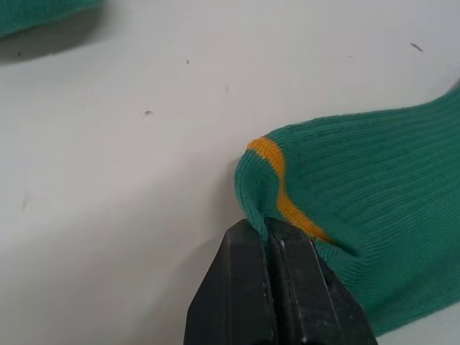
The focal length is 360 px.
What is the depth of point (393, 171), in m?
0.123
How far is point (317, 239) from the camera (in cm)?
10.7
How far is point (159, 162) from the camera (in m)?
0.116
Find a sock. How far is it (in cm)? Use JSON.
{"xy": [401, 194], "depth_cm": 12.1}
